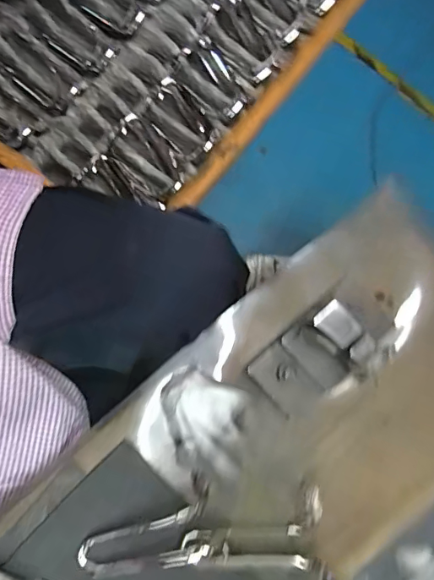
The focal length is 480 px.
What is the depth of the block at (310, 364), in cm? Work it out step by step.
Endpoints: (266, 398), (359, 320)
True span ~ 10.7 cm
Apparent span = sqrt((359 - 266)**2 + (398 - 320)**2) = 121 px
Depth = focal length * true span / apparent span = 480 * 10.7 / 121 = 42.4 cm
